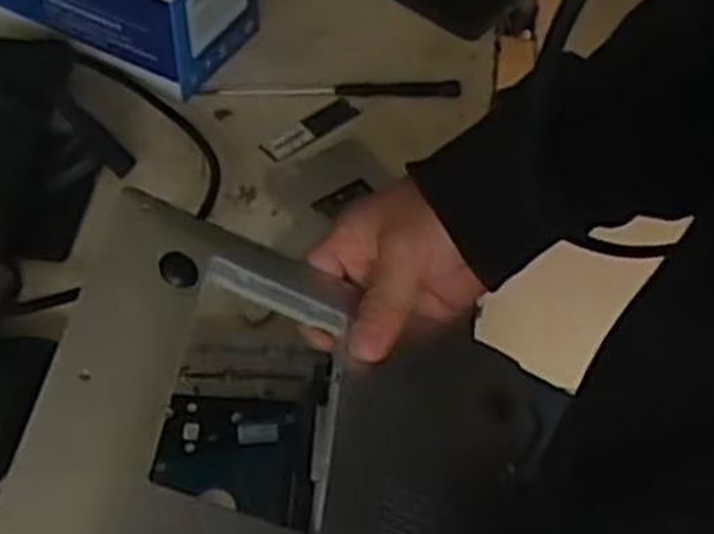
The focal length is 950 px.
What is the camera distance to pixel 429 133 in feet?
2.143

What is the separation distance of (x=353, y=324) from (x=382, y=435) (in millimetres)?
65

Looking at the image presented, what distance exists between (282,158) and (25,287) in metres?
0.181

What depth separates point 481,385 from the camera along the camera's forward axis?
0.483m

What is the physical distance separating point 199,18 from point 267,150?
0.094 m

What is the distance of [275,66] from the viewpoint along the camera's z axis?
66.2cm

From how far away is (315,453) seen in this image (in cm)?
48.4

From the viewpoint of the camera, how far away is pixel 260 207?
23.76 inches

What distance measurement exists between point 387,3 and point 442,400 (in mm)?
357

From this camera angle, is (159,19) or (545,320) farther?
(159,19)

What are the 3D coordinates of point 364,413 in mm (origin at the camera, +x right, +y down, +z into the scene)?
(4, 74, 482)

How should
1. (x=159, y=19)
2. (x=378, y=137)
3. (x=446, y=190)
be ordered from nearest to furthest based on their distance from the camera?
(x=446, y=190), (x=159, y=19), (x=378, y=137)

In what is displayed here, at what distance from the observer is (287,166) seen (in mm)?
625

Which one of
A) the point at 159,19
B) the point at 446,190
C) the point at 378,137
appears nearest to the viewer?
the point at 446,190

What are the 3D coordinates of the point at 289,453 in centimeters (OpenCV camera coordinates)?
(-3.4, 9.3, 48.3)

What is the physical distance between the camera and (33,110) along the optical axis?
0.589 meters

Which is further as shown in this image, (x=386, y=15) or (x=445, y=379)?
(x=386, y=15)

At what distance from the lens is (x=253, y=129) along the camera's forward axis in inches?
24.91

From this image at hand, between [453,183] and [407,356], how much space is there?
0.302 feet

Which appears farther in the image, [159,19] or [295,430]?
[159,19]

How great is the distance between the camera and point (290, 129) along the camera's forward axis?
2.093ft

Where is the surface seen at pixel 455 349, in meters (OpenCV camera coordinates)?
(0.051, 0.042, 0.491)

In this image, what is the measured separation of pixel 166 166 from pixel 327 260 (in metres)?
0.190
